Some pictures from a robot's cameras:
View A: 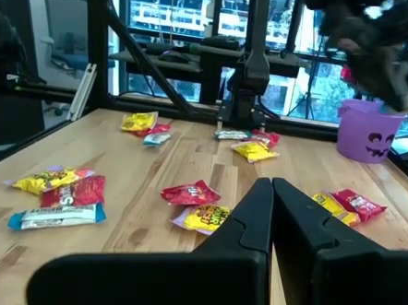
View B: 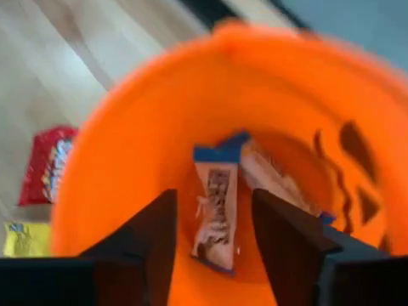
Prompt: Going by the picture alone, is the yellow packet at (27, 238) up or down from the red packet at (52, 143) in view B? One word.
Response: Down.

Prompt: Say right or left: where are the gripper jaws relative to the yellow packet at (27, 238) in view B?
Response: Right.

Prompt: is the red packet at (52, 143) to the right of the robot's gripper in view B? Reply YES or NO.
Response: NO.

